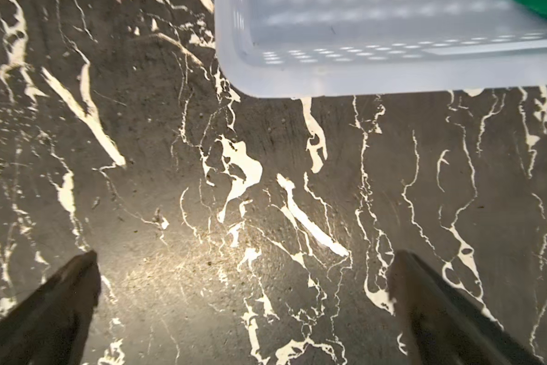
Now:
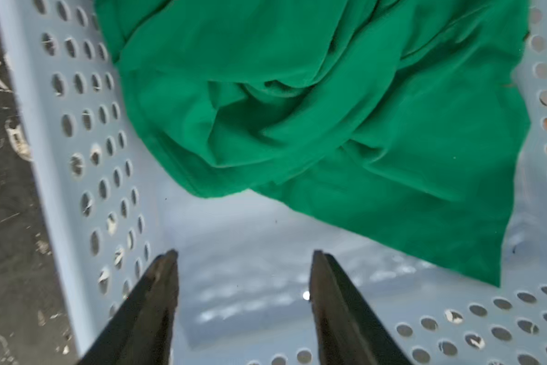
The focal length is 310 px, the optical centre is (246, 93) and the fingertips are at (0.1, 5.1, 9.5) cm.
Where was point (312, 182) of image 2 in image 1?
out of view
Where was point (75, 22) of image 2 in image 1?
out of view
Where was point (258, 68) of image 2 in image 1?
out of view
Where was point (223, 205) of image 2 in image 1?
out of view
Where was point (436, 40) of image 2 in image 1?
out of view
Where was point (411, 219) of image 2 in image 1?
out of view
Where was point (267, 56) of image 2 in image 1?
out of view
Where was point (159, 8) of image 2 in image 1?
out of view
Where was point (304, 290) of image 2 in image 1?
[374, 10]
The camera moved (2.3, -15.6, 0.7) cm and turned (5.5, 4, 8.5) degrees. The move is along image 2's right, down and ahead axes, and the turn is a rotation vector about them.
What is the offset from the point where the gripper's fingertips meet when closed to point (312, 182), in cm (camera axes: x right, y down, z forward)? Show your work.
Same point in image 1: out of view, so can't triangulate
Depth by eye ≈ 18.8 cm
Right of the camera ≈ 4.0 cm
Down from the camera ≈ 5.0 cm
From the fingertips = (right, down, depth) − fingertips = (4.0, 5.0, 18.8) − (0.1, 5.1, 9.5) = (3.9, -0.1, 9.3) cm
Between the fingers? no
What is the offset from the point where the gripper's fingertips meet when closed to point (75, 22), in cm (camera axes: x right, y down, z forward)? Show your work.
Same point in image 1: out of view, so can't triangulate
Depth by eye ≈ 13.6 cm
Right of the camera ≈ -7.5 cm
Down from the camera ≈ -2.9 cm
From the fingertips = (right, down, depth) − fingertips = (-7.5, -2.9, 13.6) − (0.1, 5.1, 9.5) = (-7.6, -8.0, 4.1) cm
Between the fingers? no
